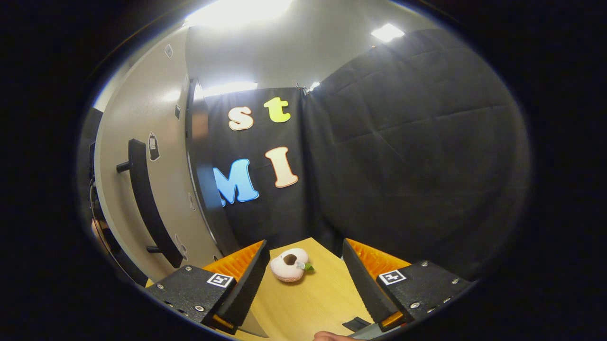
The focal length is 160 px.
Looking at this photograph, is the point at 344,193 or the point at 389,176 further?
the point at 344,193

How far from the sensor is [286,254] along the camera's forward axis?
544mm

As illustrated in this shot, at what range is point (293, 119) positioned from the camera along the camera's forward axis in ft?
3.54

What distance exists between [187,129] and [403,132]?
2.592 ft

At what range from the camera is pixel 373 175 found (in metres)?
0.70

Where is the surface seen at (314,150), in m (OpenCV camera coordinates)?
(0.070, -0.184, 1.021)

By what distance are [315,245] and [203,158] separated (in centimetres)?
71.5

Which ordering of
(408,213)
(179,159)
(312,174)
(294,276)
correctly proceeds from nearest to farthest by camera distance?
(179,159) → (294,276) → (408,213) → (312,174)

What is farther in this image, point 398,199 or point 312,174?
point 312,174

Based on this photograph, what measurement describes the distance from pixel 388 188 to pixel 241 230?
0.86m

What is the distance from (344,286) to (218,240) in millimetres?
454

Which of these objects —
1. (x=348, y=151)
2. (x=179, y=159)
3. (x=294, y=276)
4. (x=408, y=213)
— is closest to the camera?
(x=179, y=159)

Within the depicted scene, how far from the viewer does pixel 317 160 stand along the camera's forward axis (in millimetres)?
1007

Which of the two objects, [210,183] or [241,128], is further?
[241,128]

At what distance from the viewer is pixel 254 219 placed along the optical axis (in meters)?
0.85

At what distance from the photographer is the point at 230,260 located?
0.09 metres

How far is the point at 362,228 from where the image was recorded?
76.8 cm

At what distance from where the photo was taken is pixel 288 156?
1.00 meters

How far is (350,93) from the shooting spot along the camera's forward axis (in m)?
0.72

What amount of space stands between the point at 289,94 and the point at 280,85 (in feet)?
0.89

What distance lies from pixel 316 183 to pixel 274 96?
85.6 centimetres

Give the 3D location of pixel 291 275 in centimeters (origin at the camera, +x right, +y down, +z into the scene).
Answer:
(-4.8, 42.6, 44.3)

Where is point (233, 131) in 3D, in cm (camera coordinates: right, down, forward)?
(-48.1, -32.9, 91.3)
